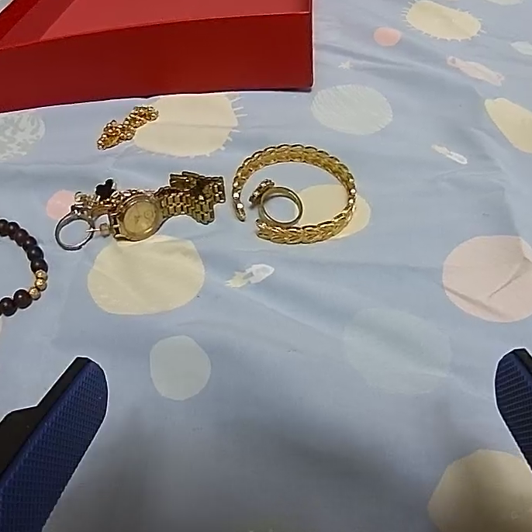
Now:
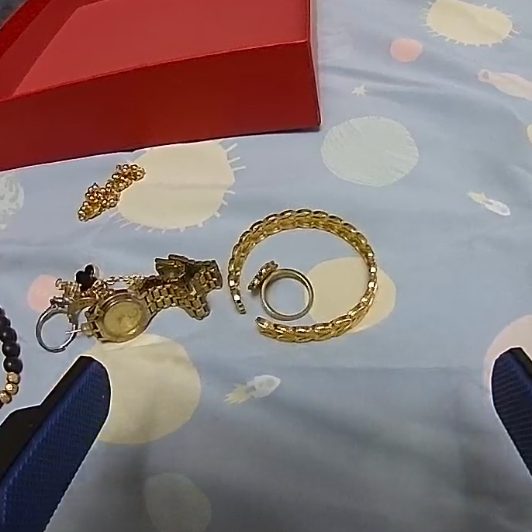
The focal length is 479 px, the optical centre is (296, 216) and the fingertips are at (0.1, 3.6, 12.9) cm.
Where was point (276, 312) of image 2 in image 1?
[271, 219]
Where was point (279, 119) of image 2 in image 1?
[278, 80]
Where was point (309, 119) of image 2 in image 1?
[304, 81]
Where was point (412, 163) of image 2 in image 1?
[388, 120]
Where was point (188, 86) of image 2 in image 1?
[206, 42]
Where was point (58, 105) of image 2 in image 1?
[83, 53]
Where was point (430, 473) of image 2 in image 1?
[399, 346]
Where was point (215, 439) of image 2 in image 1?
[217, 313]
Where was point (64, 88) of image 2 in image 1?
[92, 36]
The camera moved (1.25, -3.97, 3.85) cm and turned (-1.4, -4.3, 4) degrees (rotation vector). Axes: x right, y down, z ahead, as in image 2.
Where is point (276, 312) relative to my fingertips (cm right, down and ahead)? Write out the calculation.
Match in image 1: (271, 219)
Lens distortion: small
With the camera's turn undone = (271, 219) rotated by (1.4, 4.3, -4) degrees = (307, 208)
Parallax in y = 208 - 312 = -104 px
Pixels from centre = 208 - 216 = -8 px
Depth = (focal length * move down - pixels from centre * move ahead) / parallax = (479 * (-3.97) - (-8) * 3.85) / (-104) = (-1901.63 - (-30.8)) / (-104) = -1870.83 / (-104) = 18.0 cm
Right of the camera = (x - centre x) * depth / focal length = (276 - 296) * 18.0 / 479 = -0.8 cm
Down from the camera = (y - centre y) * depth / focal length = (312 - 216) * 18.0 / 479 = 3.6 cm
Offset = (right, down, depth) - fingertips = (-0.8, 3.6, 18.0) - (0.1, 3.6, 12.9) = (-0.9, 0.0, 5.1) cm
Would closing now pinch that exact spot? no
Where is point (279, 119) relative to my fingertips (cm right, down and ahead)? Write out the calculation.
Match in image 1: (278, 80)
Lens distortion: too large to triangulate
Depth: about 23.0 cm
Right of the camera = (x - centre x) * depth / focal length = (279 - 296) * 23.0 / 479 = -0.8 cm
Down from the camera = (y - centre y) * depth / focal length = (119 - 216) * 23.0 / 479 = -4.7 cm
Offset = (right, down, depth) - fingertips = (-0.8, -4.7, 23.0) - (0.1, 3.6, 12.9) = (-0.9, -8.3, 10.1) cm
Would closing now pinch that exact spot? no
